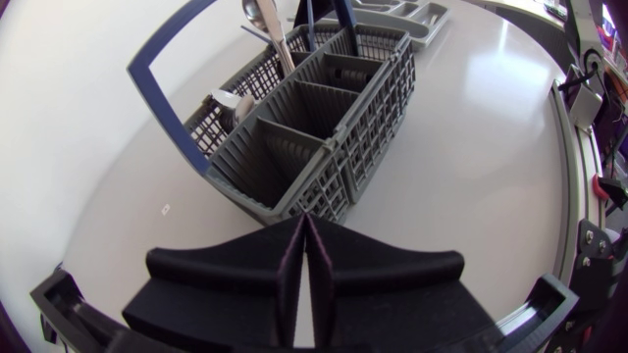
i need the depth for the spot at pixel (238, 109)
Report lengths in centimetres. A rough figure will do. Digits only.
19
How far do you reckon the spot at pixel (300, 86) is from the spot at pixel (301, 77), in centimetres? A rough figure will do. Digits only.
1
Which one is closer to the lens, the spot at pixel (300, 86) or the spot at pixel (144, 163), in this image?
spot at pixel (300, 86)
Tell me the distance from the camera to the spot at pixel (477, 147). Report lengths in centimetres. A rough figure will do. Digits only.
21
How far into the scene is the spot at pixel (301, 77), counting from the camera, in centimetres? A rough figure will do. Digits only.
20
